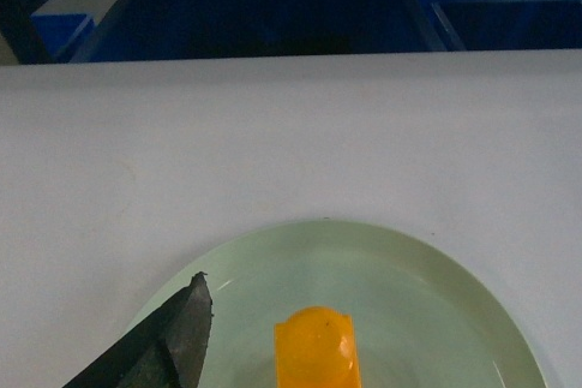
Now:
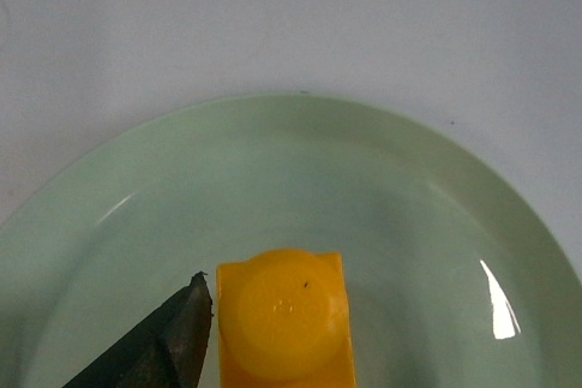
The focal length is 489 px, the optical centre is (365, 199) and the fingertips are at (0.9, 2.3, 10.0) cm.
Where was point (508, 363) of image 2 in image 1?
out of view
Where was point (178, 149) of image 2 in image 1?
[243, 260]
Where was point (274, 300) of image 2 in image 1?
[308, 332]
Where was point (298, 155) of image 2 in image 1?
[323, 262]
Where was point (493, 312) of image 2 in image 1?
[467, 363]
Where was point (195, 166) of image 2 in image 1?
[254, 271]
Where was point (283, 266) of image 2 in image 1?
[313, 313]
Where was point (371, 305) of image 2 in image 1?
[378, 363]
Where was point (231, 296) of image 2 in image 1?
[282, 339]
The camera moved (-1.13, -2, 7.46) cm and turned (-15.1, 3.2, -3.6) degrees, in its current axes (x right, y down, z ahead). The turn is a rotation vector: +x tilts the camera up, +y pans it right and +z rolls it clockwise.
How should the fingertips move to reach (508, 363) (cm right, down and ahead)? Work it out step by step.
Same point in image 1: out of view, so can't triangulate
Depth by eye ~ 15.1 cm
Right of the camera = (x - centre x) * depth / focal length = (508 - 365) * 15.1 / 489 = 4.4 cm
Down from the camera = (y - centre y) * depth / focal length = (363 - 199) * 15.1 / 489 = 5.1 cm
Offset = (right, down, depth) - fingertips = (4.4, 5.1, 15.1) - (0.9, 2.3, 10.0) = (3.5, 2.8, 5.1) cm
Between the fingers? no
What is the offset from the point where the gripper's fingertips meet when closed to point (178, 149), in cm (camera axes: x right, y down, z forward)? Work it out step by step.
Same point in image 1: (243, 260)
Lens distortion: small
Corrected for the turn = (243, 260) rotated by (15.1, -3.2, 3.6) degrees = (213, 121)
Disparity in x = 213 - 178 = 35 px
Pixels from centre = 213 - 365 = -152 px
Depth = (focal length * move right - pixels from centre * move ahead) / disparity = (489 * (-1.13) - (-152) * 7.46) / 35 = (-552.57 - (-1133.92)) / 35 = 581.35 / 35 = 16.6 cm
Right of the camera = (x - centre x) * depth / focal length = (178 - 365) * 16.6 / 489 = -6.3 cm
Down from the camera = (y - centre y) * depth / focal length = (149 - 199) * 16.6 / 489 = -1.7 cm
Offset = (right, down, depth) - fingertips = (-6.3, -1.7, 16.6) - (0.9, 2.3, 10.0) = (-7.2, -4.0, 6.6) cm
Between the fingers? no
